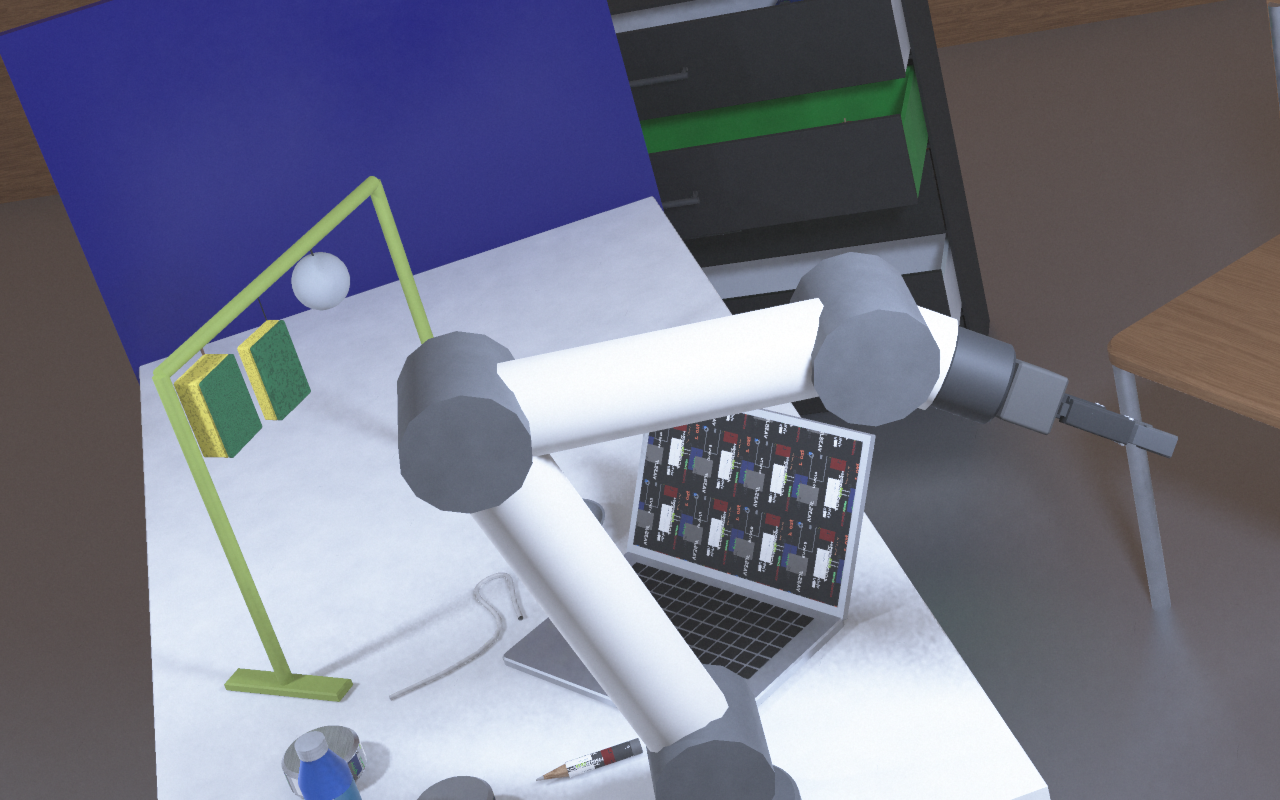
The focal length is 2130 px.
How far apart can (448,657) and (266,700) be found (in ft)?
0.700

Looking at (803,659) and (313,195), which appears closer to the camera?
(803,659)

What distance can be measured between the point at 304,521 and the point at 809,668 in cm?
81.4

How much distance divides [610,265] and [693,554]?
0.870 meters

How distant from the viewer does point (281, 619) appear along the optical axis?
2.538 meters

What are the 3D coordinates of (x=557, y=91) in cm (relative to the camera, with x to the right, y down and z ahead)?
(-12.5, -46.9, 323.6)

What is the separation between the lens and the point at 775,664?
86.57 inches

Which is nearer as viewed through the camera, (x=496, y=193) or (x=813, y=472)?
(x=813, y=472)

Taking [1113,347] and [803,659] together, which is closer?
[803,659]

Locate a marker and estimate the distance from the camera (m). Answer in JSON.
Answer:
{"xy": [595, 760], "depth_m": 2.135}

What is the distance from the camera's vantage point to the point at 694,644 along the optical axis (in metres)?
2.265

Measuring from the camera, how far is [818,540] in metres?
2.262

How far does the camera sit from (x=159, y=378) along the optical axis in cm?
220.3

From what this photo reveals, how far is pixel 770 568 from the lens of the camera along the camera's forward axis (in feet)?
7.568

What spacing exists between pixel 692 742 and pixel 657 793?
5.9 centimetres

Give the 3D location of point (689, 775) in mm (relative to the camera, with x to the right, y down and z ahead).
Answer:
(44, 334, 1895)

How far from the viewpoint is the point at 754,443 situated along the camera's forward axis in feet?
7.633

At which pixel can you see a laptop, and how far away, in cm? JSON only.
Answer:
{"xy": [737, 545], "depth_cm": 234.0}

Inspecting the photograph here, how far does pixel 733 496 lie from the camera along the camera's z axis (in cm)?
234.5
